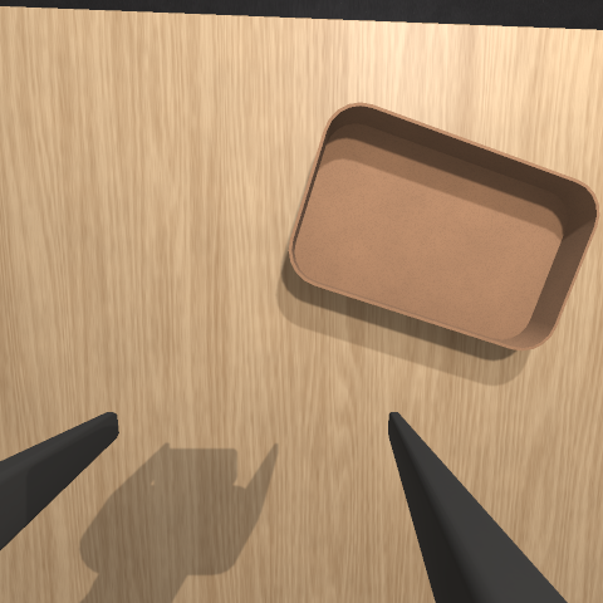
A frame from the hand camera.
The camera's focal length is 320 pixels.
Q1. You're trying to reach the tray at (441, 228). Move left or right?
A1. right

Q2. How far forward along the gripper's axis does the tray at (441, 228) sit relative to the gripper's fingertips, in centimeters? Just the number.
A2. 21.7

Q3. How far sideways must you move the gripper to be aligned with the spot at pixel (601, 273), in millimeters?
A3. 301 right

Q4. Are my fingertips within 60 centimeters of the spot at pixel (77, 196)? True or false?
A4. True.

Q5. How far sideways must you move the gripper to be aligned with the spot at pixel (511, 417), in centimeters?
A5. 21.9 right

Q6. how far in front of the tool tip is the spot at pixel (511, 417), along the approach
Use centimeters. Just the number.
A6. 21.9

